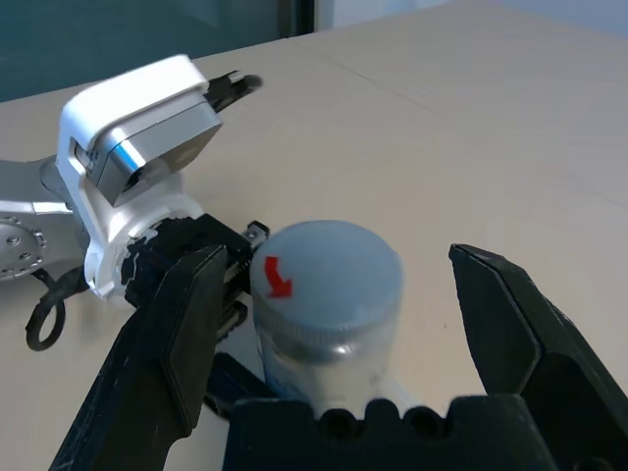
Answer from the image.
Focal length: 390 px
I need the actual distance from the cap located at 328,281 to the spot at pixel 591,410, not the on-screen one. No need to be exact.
Around 73 millimetres
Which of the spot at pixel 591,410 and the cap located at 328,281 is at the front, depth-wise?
The spot at pixel 591,410
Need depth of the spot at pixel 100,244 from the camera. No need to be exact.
Around 175 millimetres
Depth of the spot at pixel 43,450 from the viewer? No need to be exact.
Around 212 millimetres
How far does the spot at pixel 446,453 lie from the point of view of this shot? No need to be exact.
Around 54 millimetres
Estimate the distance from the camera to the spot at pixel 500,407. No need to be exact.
Around 60 millimetres
